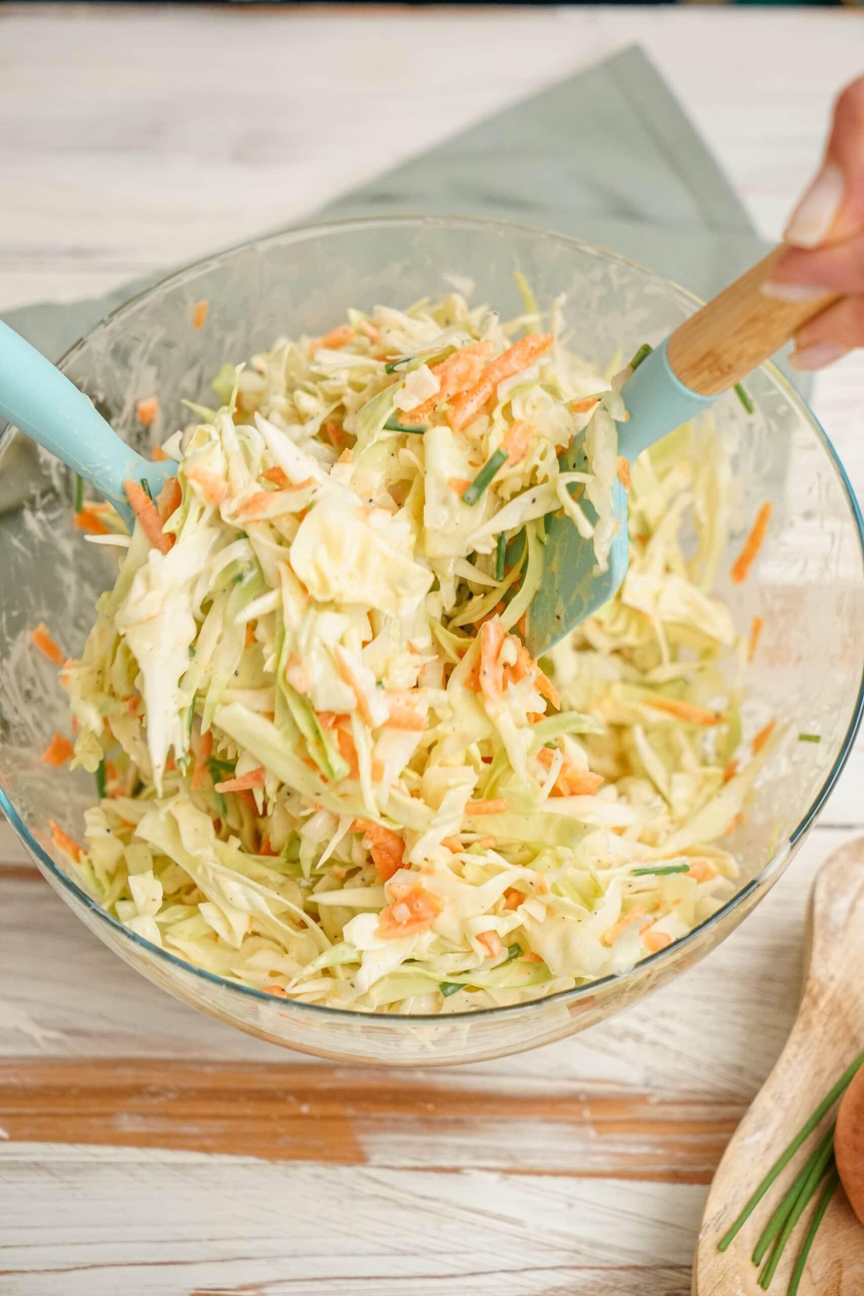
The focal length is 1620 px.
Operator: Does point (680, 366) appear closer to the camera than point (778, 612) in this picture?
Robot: Yes.
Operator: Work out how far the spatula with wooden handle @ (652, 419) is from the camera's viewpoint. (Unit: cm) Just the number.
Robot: 46.0
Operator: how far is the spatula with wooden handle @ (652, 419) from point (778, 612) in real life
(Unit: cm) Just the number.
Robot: 12.9
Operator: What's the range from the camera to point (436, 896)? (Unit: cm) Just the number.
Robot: 47.0
